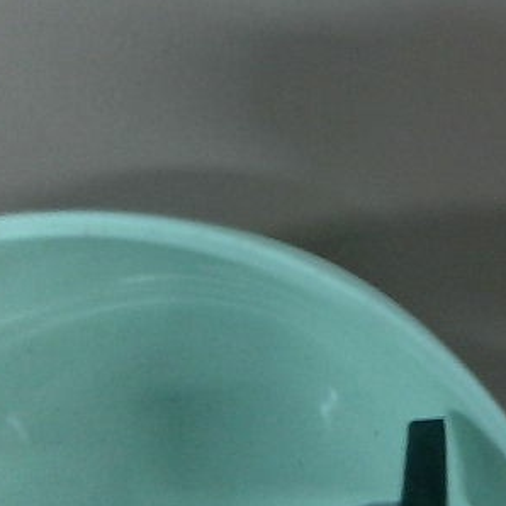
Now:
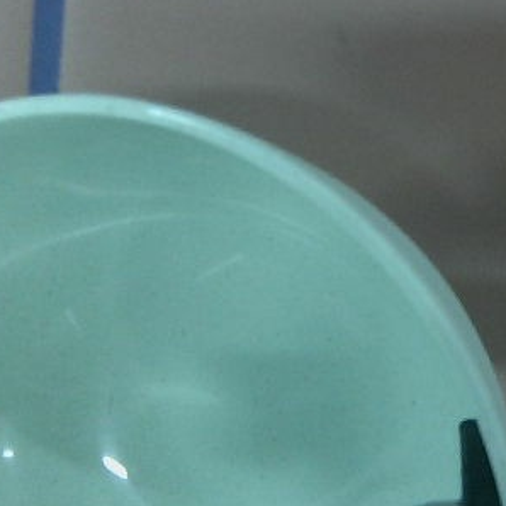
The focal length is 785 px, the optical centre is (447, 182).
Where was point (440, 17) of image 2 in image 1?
out of view
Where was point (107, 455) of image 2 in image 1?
out of view
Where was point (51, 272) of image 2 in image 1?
out of view
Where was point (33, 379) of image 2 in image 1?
out of view
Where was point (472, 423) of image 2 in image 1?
on the gripper
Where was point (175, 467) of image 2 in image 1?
out of view
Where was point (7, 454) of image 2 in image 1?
out of view
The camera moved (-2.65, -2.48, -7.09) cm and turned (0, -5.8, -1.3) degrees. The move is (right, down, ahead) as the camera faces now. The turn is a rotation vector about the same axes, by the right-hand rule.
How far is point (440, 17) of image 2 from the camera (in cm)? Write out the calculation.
Same point in image 1: out of view, so can't triangulate
Depth ≈ 23.6 cm
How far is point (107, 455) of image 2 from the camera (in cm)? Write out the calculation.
Same point in image 1: out of view, so can't triangulate
Depth ≈ 19.2 cm
